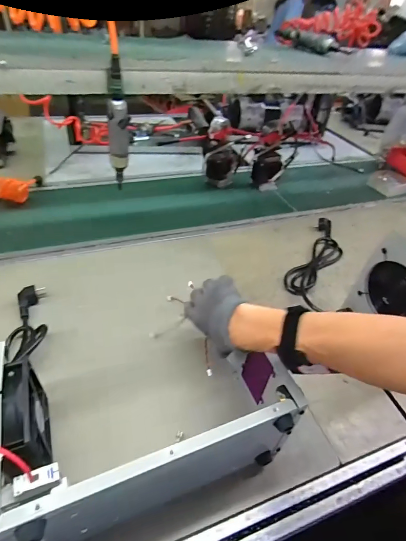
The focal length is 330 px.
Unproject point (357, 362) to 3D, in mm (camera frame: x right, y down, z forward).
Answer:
(150, 90, 320)

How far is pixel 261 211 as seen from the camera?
101.7cm

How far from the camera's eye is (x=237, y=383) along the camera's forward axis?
57.3 centimetres

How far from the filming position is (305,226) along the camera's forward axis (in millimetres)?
966

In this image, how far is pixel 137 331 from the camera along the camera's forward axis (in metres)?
0.636

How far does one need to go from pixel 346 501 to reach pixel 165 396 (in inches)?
12.09

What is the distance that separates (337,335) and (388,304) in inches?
12.12

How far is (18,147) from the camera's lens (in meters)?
1.273

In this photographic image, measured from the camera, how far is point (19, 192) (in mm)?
955

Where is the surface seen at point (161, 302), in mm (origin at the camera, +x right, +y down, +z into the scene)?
(-88, 67, 701)

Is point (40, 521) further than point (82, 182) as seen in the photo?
No

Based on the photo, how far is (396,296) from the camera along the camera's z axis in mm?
558

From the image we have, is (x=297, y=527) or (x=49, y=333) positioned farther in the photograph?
(x=49, y=333)

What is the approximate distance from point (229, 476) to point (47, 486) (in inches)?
9.65

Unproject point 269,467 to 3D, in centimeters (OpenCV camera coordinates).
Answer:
(9.7, 28.7, 47.7)

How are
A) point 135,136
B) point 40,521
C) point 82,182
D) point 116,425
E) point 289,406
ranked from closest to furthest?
point 40,521, point 289,406, point 116,425, point 82,182, point 135,136

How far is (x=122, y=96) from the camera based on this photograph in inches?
25.19

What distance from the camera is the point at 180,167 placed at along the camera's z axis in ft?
4.013

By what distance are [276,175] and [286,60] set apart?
0.377m

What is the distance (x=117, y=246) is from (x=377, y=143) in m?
1.360

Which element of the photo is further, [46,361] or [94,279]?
[94,279]

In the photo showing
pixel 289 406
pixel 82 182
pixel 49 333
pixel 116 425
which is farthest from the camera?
pixel 82 182

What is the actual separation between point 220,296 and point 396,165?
116.3cm
